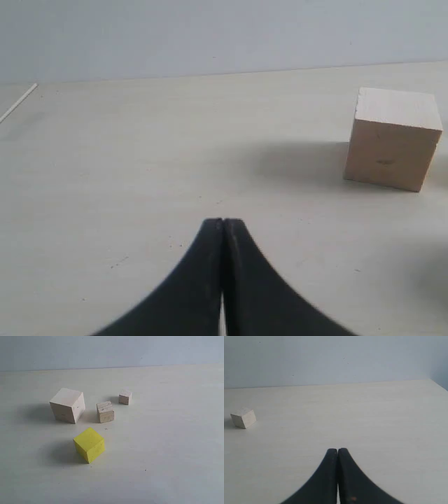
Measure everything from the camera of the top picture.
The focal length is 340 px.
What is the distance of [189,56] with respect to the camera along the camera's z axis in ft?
2.099

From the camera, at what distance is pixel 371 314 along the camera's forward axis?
257 mm

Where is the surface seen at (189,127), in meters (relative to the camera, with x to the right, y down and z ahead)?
(-0.048, -0.035, 0.492)

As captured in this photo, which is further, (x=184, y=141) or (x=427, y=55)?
(x=427, y=55)

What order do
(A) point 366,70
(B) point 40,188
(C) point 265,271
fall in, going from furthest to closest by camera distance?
1. (A) point 366,70
2. (B) point 40,188
3. (C) point 265,271

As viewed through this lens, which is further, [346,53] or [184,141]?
[346,53]

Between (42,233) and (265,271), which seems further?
(42,233)

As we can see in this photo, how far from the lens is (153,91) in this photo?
60.0 cm

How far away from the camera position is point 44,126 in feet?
1.731

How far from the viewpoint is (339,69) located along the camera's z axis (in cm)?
61.5

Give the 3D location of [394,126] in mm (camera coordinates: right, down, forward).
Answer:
(167, -25, 338)

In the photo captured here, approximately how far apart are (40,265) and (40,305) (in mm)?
43

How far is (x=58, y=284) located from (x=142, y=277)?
2.84 inches

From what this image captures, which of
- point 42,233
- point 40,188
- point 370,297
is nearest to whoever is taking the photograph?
point 370,297

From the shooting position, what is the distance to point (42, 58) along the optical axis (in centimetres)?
63.5

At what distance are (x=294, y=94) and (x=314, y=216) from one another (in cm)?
26.0

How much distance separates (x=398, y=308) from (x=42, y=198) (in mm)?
366

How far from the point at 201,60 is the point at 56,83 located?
0.277 m

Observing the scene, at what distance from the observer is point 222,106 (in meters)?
0.533

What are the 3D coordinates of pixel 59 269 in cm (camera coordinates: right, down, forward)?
(-14.6, 10.5, 31.2)

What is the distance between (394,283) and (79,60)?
0.606 metres

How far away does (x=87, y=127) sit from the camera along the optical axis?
516mm

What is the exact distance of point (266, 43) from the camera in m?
0.633
